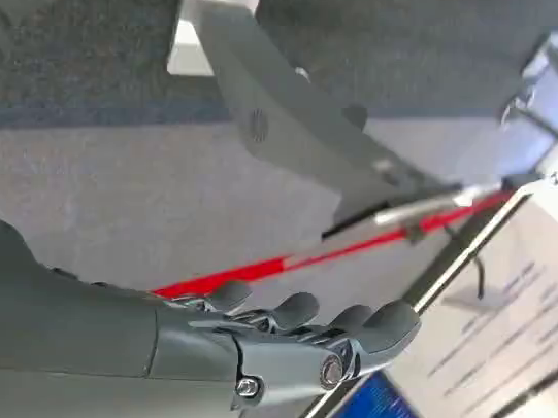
<question>Are the camera and the spot at [193, 249] separated by more than 1.7 m? True or false?</question>
<answer>true</answer>
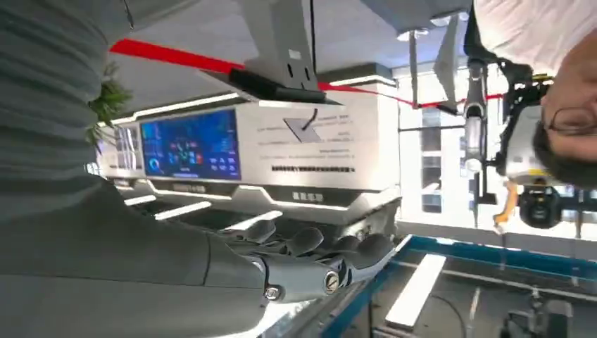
<question>Are the camera and the spot at [437, 146] separated by more than 3 m? True or false?</question>
<answer>true</answer>
